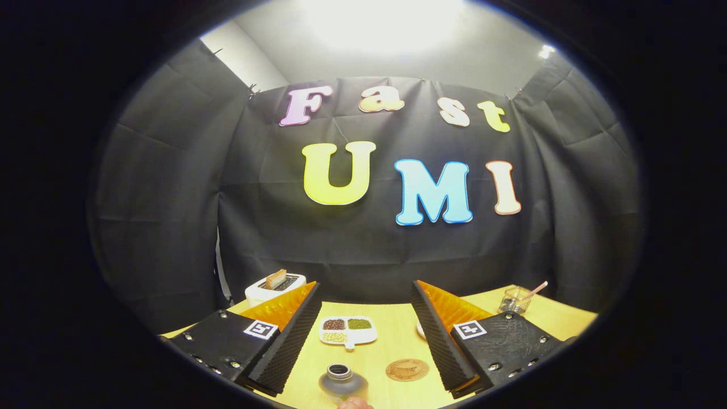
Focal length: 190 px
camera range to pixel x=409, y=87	76.4 cm
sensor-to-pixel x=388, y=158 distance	69.9 cm
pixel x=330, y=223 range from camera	67.2 cm
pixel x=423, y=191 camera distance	68.0 cm
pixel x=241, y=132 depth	72.5 cm
